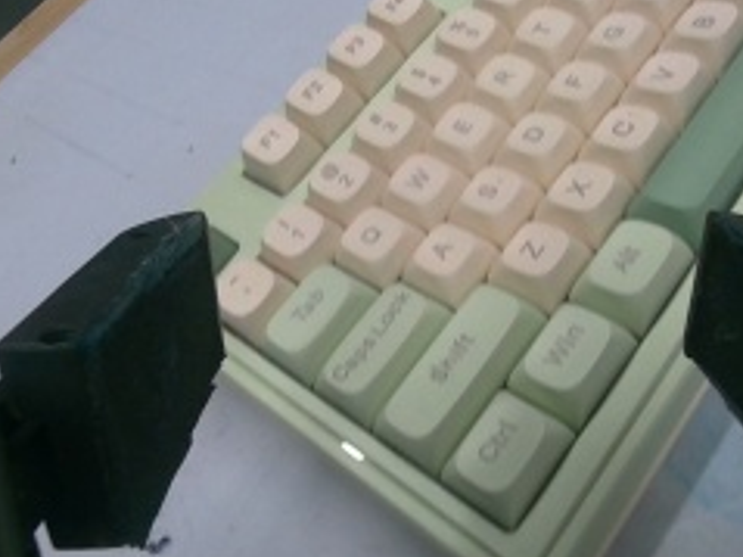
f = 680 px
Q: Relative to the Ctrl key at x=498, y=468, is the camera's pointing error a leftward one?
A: Yes.
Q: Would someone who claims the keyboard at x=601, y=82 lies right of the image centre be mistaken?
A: No.
